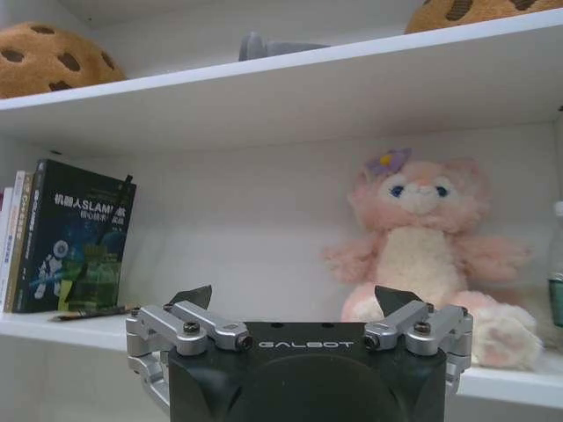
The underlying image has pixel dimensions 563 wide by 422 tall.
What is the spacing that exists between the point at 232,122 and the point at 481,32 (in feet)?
1.169

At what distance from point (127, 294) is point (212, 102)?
0.448 meters

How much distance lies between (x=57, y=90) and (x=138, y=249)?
13.15 inches

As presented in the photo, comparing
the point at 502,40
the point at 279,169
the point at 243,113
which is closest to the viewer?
the point at 502,40

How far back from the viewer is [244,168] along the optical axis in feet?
2.193

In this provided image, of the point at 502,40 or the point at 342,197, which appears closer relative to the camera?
the point at 502,40

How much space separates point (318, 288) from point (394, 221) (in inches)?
7.65

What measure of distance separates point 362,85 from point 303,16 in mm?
337

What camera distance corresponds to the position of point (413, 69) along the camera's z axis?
15.77 inches

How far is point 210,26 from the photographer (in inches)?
29.43

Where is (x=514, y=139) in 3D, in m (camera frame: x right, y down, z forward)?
(0.372, -0.118, 0.537)

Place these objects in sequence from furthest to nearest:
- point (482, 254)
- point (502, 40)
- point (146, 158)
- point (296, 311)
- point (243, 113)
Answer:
point (146, 158), point (296, 311), point (243, 113), point (482, 254), point (502, 40)

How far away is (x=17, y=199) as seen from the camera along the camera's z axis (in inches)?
23.11

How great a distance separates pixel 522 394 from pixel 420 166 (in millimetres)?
282

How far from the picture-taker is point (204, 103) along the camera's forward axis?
0.499 metres

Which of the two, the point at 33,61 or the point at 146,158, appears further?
the point at 146,158

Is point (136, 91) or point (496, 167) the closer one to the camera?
point (136, 91)

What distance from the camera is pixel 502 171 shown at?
0.534m

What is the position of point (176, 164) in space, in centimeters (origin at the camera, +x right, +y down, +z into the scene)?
(-21.3, -10.4, 72.0)

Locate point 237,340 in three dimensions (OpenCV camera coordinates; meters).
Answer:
(-0.014, 0.043, 0.117)

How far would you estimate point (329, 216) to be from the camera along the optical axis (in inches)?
23.73

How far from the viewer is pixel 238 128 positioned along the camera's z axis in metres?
0.586

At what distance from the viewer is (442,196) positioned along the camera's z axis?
1.483 ft
